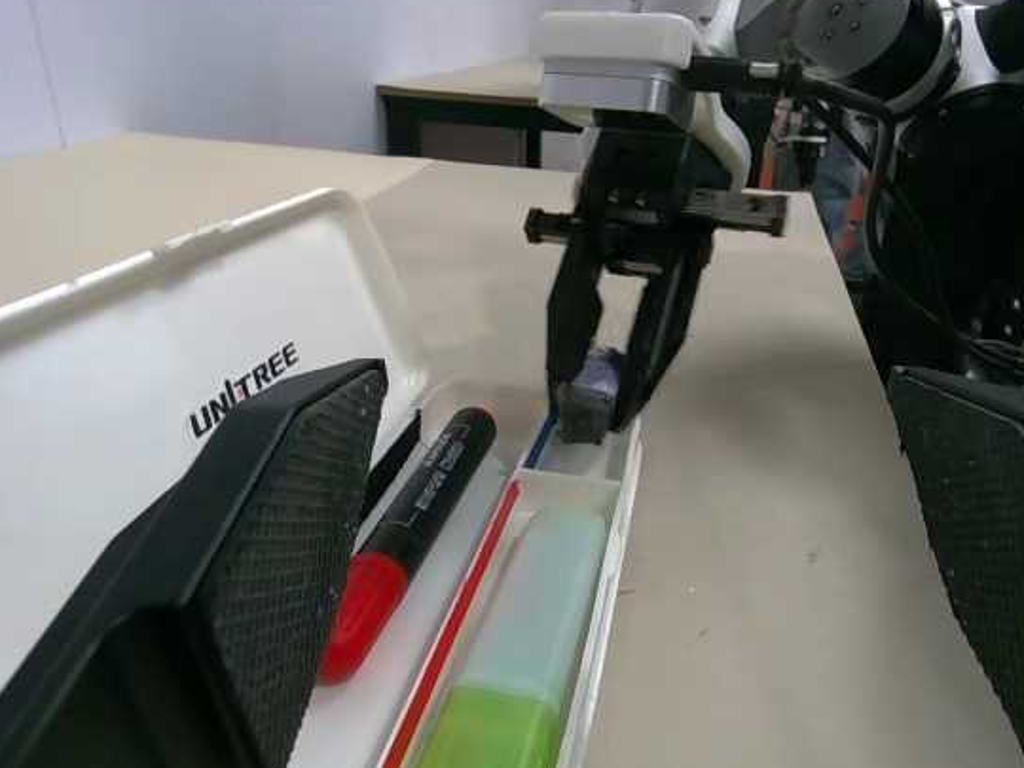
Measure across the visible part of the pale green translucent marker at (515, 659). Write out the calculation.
True size ≈ 2.6 cm
Edges: (474, 641), (567, 683)
Apparent size = √((567 - 474)² + (683 - 641)²) = 102 px
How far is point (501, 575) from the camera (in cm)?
22.0
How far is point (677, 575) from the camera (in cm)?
23.1
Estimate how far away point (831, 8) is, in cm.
28.7
